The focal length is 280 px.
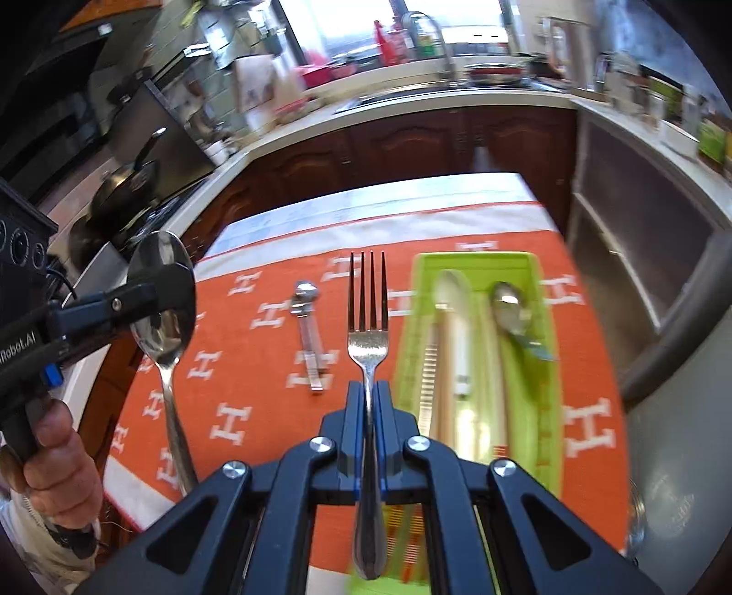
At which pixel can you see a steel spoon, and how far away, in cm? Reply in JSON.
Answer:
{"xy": [510, 311], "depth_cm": 24.2}

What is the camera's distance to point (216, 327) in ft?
1.218

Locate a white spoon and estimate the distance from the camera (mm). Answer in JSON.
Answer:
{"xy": [453, 311], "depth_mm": 259}

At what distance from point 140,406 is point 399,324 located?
41.5 cm

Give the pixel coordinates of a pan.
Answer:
(124, 188)

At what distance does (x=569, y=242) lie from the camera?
814 mm

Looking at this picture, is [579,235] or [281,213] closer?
[281,213]

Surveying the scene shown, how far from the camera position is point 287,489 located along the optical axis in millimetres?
59

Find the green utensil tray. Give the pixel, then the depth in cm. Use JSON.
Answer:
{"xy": [547, 366], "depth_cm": 17.5}

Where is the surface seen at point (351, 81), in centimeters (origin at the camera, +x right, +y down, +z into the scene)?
(-7.1, -107.6, 95.6)

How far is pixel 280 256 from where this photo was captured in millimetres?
431

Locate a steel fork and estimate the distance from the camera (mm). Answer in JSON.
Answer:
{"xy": [369, 349], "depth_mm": 135}

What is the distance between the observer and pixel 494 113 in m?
0.593

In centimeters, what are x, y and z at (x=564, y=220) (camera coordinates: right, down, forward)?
(73.8, -35.5, 81.2)

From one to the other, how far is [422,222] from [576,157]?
754 mm

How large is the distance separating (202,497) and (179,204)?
0.838 metres

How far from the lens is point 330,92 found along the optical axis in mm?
998

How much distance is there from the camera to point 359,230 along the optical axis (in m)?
0.412

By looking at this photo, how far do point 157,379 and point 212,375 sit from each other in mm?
137

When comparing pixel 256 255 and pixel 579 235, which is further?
pixel 579 235

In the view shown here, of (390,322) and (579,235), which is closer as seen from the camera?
(390,322)

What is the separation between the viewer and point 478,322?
0.255 meters
